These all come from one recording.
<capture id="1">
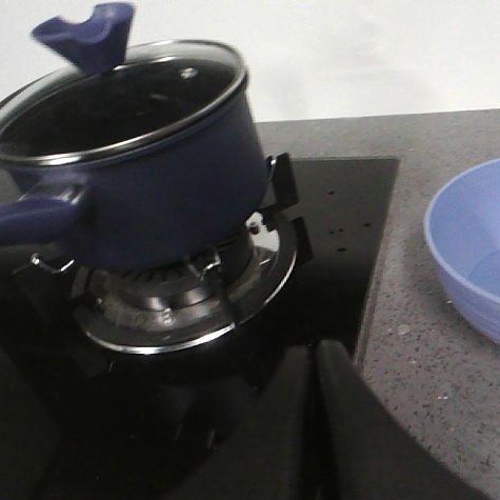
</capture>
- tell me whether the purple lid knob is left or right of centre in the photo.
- Left.
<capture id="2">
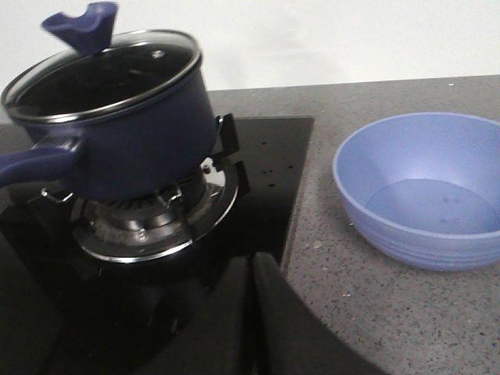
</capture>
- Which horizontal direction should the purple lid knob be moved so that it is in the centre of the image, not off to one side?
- Right.
